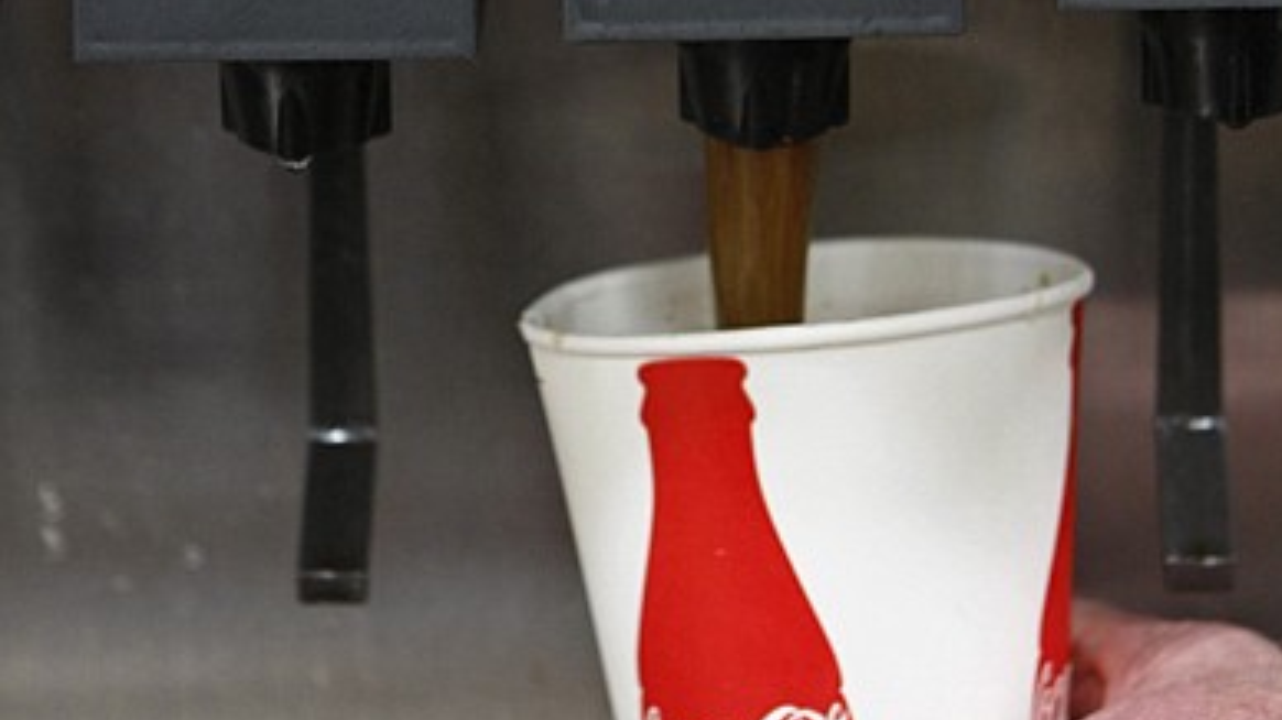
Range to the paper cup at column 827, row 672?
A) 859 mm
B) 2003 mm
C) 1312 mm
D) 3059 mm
A
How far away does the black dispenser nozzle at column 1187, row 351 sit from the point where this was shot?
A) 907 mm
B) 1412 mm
A
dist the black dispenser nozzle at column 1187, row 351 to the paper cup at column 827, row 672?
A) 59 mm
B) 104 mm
B
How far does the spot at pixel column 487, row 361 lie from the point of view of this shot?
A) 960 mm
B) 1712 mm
A
